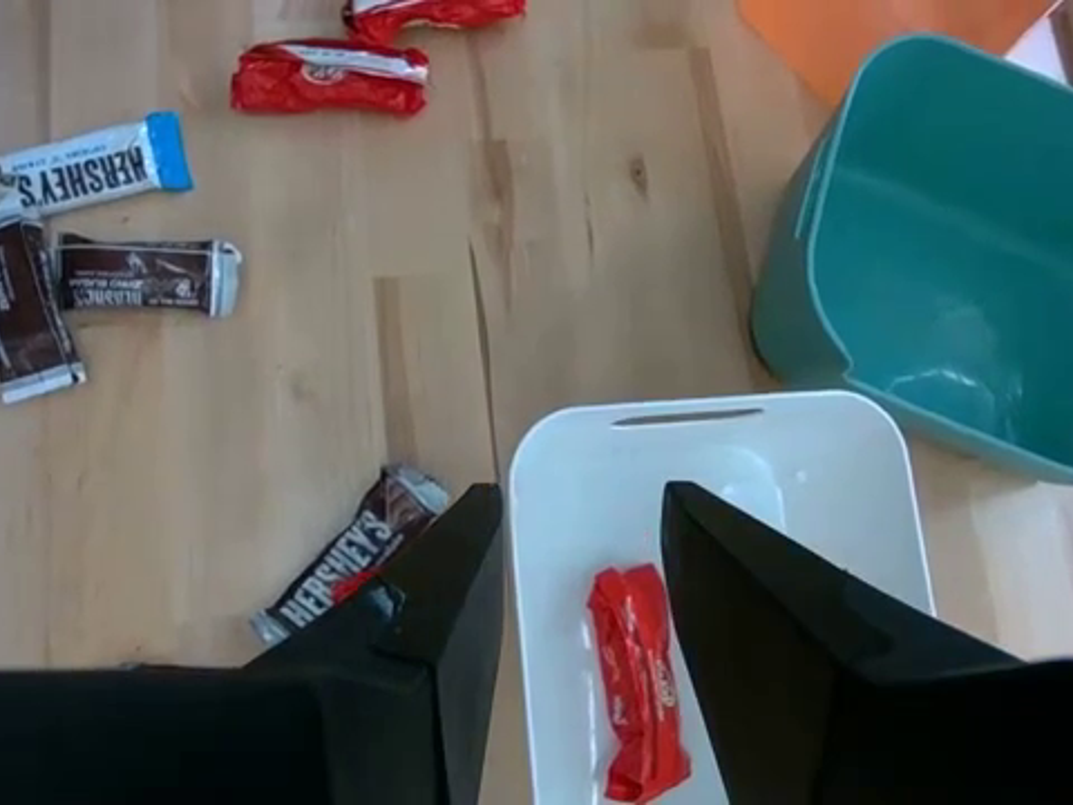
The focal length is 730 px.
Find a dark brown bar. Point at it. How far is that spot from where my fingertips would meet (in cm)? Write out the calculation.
Where the fingertips would meet: pixel (601, 521), depth: about 10.9 cm
Dark brown bar: pixel (347, 562), depth: about 28.2 cm
Ahead = object depth - fingertip depth = 28.2 - 10.9 = 17.3 cm
Right of the fingertips: about -8.1 cm
Down from the fingertips: about 4.5 cm
Total distance = sqrt(ahead^2 + right^2 + down^2) = sqrt(17.3^2 + (-8.1)^2 + 4.5^2) = 19.6 cm
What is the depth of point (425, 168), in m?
0.33
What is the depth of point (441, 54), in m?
0.34
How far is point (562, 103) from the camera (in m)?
0.34
